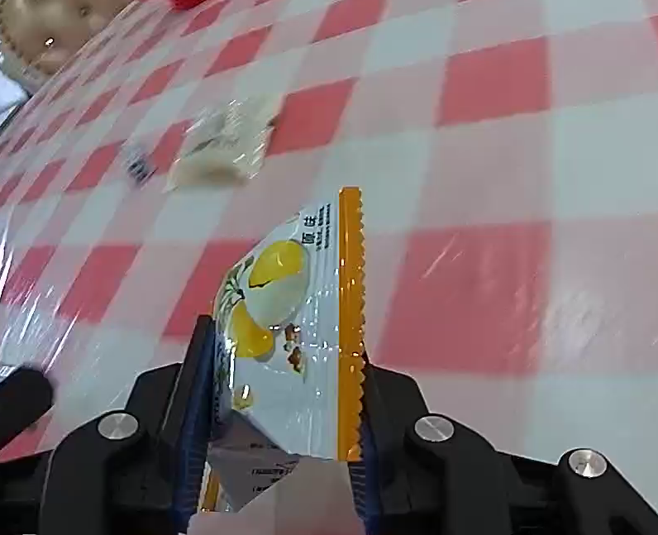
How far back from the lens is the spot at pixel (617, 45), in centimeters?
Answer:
about 18.8 cm
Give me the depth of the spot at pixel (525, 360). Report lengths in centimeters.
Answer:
about 14.3 cm
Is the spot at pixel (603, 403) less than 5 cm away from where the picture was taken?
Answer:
no
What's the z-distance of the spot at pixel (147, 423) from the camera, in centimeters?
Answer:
about 8.3 cm
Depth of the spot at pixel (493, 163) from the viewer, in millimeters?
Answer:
about 191 mm
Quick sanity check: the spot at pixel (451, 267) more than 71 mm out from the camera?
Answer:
yes
